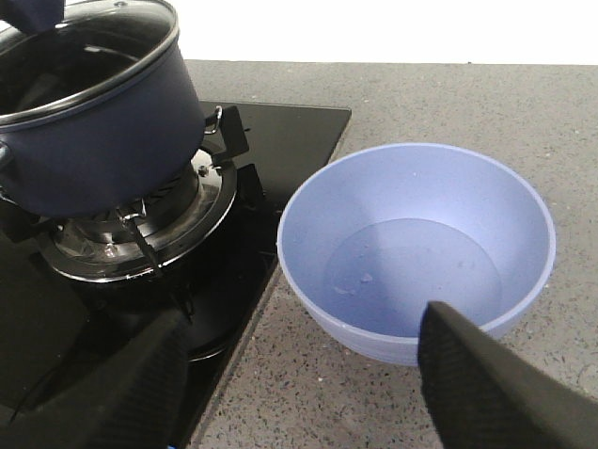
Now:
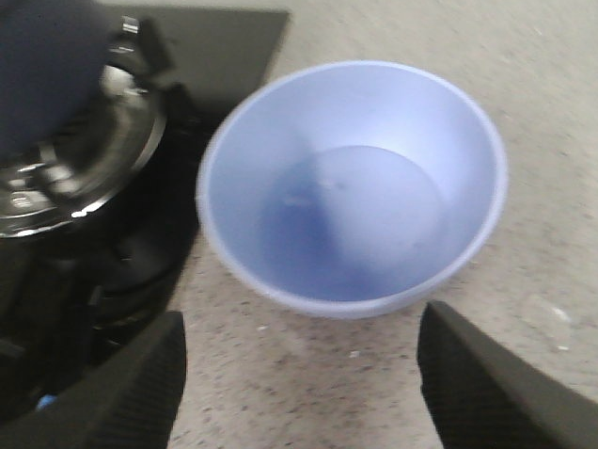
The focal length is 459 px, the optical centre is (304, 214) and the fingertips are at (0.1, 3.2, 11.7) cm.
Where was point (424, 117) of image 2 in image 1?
[476, 192]
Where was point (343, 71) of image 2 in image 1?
[401, 150]
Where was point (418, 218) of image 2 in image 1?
[471, 282]
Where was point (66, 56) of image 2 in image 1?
[173, 129]
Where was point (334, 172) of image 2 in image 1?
[391, 241]
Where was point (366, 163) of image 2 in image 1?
[421, 234]
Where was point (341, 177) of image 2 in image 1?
[398, 245]
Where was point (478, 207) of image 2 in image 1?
[530, 272]
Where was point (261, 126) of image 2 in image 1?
[328, 194]
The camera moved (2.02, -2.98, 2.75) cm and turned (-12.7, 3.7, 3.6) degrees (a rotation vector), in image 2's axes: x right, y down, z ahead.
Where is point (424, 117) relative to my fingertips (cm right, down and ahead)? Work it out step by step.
Same point in image 1: (476, 192)
Lens distortion: small
Without the rotation = (476, 192) rotated by (12.7, -3.7, -3.6) degrees = (444, 79)
Disparity in y = 79 − 117 = -38 px
Pixels from centre = 79 − 214 = -135 px
Depth = (focal length × move down − pixels from centre × move ahead) / disparity = (459 × (-2.98) − (-135) × 2.75) / (-38) = (-1367.82 − (-371.25)) / (-38) = -996.57 / (-38) = 26.2 cm
Right of the camera = (x − centre x) × depth / focal length = (424 − 304) × 26.2 / 459 = 6.8 cm
Down from the camera = (y − centre y) × depth / focal length = (117 − 214) × 26.2 / 459 = -5.5 cm
Offset = (right, down, depth) − fingertips = (6.8, -5.5, 26.2) − (0.1, 3.2, 11.7) = (6.7, -8.7, 14.5) cm
Would closing now pinch that exact spot? no
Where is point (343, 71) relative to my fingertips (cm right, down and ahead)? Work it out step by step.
Same point in image 1: (401, 150)
Lens distortion: small
Without the rotation = (401, 150) rotated by (12.7, -3.7, -3.6) degrees = (367, 37)
Disparity in y = 37 − 71 = -34 px
Pixels from centre = 37 − 214 = -177 px
Depth = (focal length × move down − pixels from centre × move ahead) / disparity = (459 × (-2.98) − (-177) × 2.75) / (-34) = (-1367.82 − (-486.75)) / (-34) = -881.07 / (-34) = 25.9 cm
Right of the camera = (x − centre x) × depth / focal length = (343 − 304) × 25.9 / 459 = 2.2 cm
Down from the camera = (y − centre y) × depth / focal length = (71 − 214) × 25.9 / 459 = -8.1 cm
Offset = (right, down, depth) − fingertips = (2.2, -8.1, 25.9) − (0.1, 3.2, 11.7) = (2.1, -11.3, 14.2) cm
Would closing now pinch that exact spot? no
